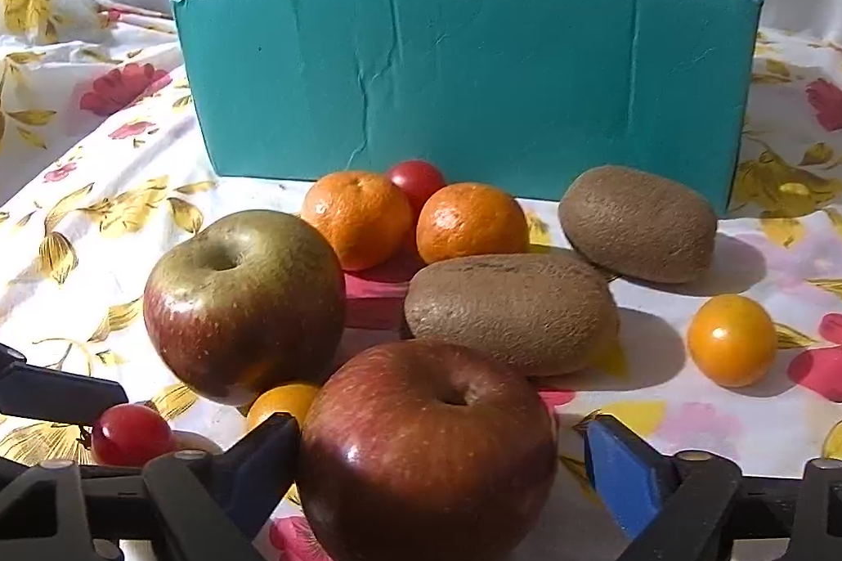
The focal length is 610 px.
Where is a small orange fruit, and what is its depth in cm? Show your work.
Location: (360, 213)
Edges: (327, 175), (392, 254)
Size in pixels = sqrt((392 - 327)^2 + (254 - 175)^2) = 102 px
Actual size ≈ 4.3 cm
Depth = focal length * actual size / size in pixels = 610 * 4.3 / 102 = 25.7 cm
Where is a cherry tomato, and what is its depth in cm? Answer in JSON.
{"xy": [129, 434], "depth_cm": 17.2}
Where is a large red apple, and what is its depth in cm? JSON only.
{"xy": [429, 449], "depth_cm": 12.7}
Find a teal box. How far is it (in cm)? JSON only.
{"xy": [520, 57], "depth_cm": 24.7}
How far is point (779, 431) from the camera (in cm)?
17.7
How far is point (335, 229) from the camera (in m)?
0.24
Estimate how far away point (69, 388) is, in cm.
17.4
